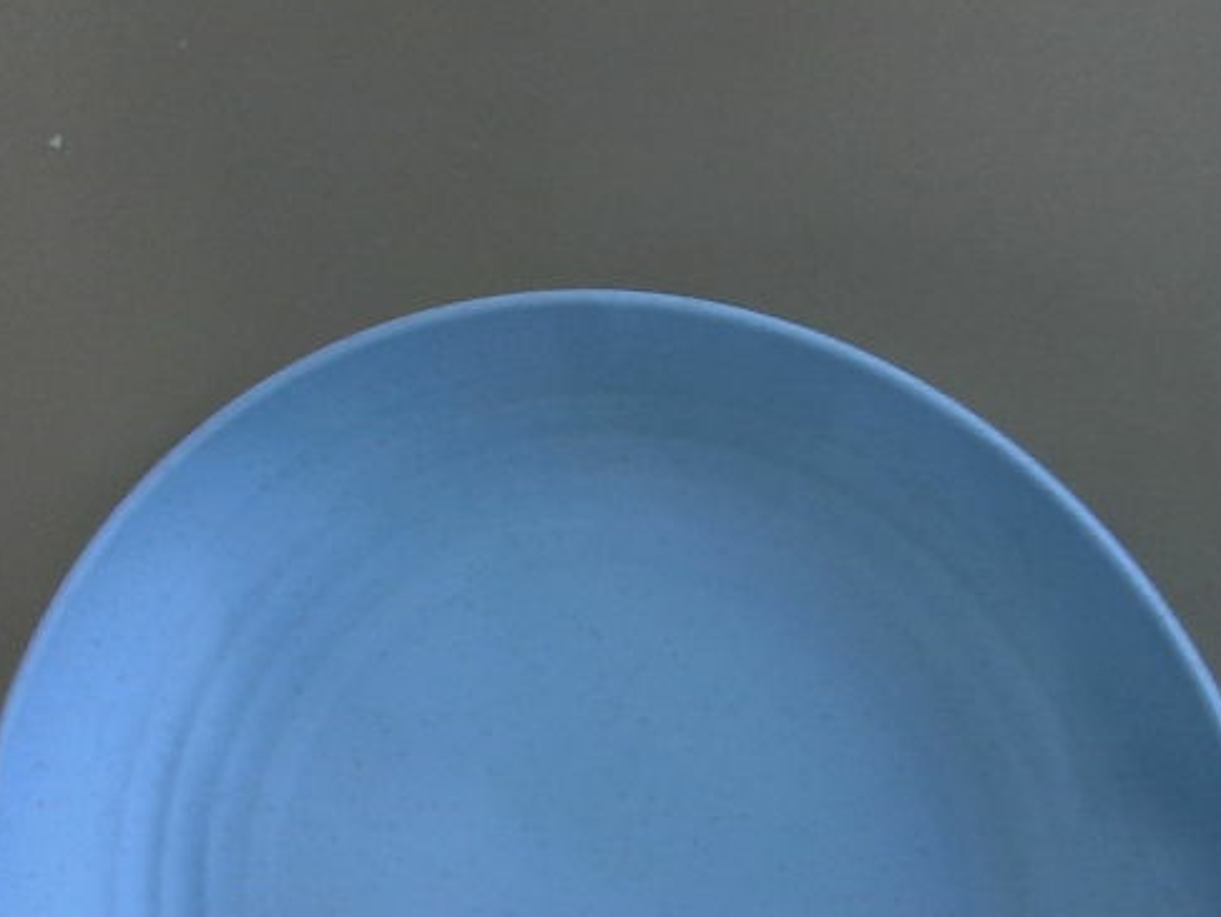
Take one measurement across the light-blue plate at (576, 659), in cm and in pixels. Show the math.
Real span ≈ 20.4 cm
Opposite edges: (11, 694), (1217, 694)
Apparent span = 1217 - 11 = 1206 px
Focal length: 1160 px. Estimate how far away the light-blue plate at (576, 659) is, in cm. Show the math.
Distance from the camera = focal length · real span / apparent span = 1160 · 20.4 / 1206 = 19.6 cm
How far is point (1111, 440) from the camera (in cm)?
20.6
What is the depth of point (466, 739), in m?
0.22
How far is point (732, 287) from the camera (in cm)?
21.9
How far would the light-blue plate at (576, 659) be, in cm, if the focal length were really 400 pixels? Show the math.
Distance from the camera = focal length · real span / apparent span = 400 · 20.4 / 1206 = 6.8 cm
